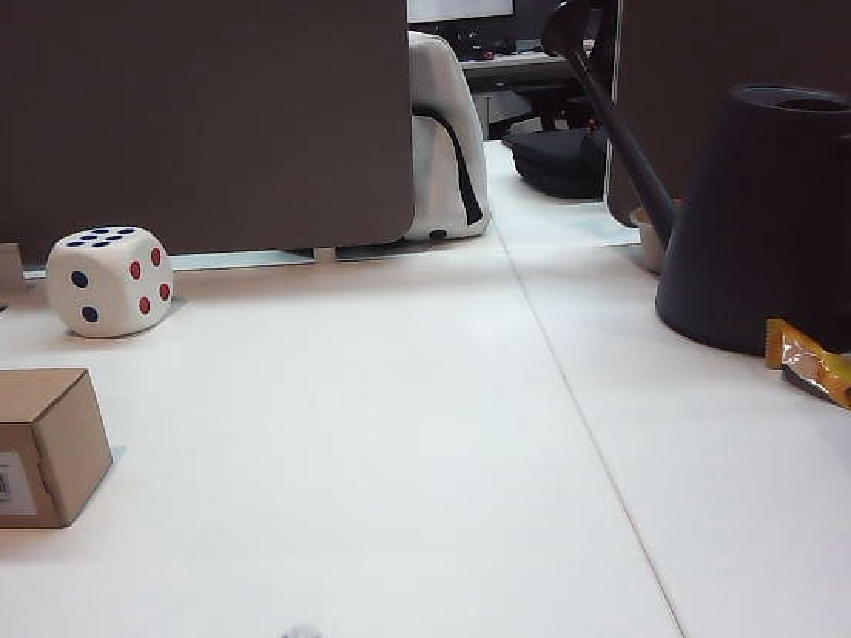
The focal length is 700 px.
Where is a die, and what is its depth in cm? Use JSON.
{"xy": [108, 281], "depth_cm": 59.9}
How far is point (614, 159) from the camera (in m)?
0.710
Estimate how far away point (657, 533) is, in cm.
35.0
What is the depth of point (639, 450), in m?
0.415
